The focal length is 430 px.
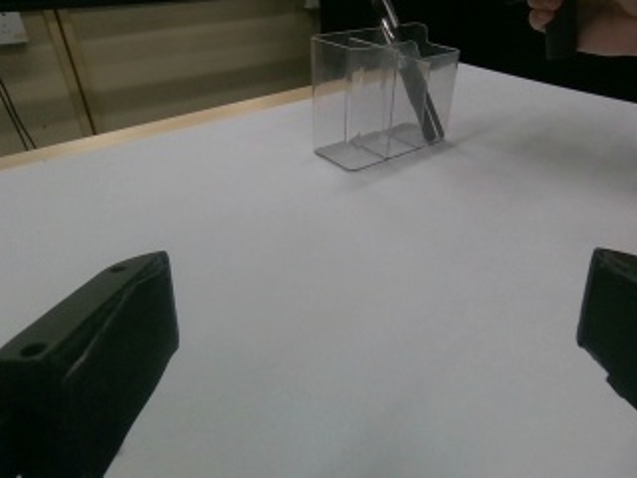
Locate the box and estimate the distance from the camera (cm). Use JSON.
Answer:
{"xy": [385, 94], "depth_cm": 34.8}

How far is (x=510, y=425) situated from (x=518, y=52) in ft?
2.90

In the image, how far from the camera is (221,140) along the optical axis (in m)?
0.43

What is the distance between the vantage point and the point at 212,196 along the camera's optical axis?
338 mm

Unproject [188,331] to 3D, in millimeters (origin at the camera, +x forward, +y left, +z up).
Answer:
(225, 67, -48)

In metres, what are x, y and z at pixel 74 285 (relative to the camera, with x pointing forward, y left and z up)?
(0.254, 0.141, -0.027)

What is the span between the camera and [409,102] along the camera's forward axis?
1.212 feet

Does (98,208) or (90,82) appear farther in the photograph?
(90,82)

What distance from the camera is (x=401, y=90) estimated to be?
14.01 inches

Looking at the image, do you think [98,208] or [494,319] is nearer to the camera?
[494,319]

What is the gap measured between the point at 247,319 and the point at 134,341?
0.15 meters

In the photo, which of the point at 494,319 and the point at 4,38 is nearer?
the point at 494,319

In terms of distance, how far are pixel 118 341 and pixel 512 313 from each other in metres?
0.21

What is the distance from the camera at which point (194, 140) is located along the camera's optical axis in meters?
0.43

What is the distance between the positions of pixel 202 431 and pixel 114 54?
146.3 cm

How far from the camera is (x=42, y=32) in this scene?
121.4 cm

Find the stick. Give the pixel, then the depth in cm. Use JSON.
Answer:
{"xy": [413, 84], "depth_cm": 36.1}

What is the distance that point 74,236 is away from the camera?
29.5cm

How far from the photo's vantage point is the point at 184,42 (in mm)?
1458
